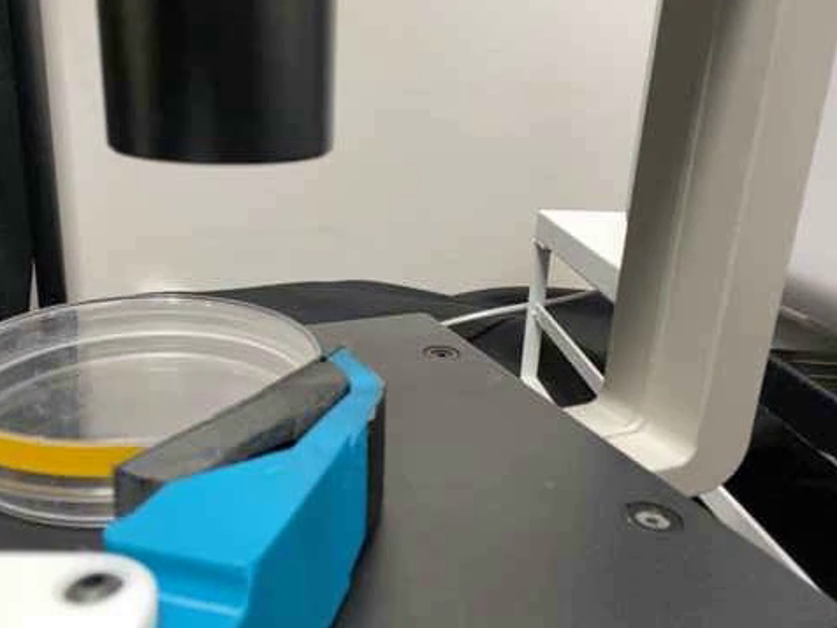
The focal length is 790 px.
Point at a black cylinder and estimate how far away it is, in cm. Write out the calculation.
Position in the image: (215, 23)
Endpoints: (99, 24), (331, 24)
Span in the image = 331 - 99 = 232 px
Real span: about 4.0 cm
Depth = focal length * real span / span in the image = 790 * 4.0 / 232 = 13.6 cm
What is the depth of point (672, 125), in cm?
21.7
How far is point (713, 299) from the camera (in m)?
0.215
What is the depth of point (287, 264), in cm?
93.9
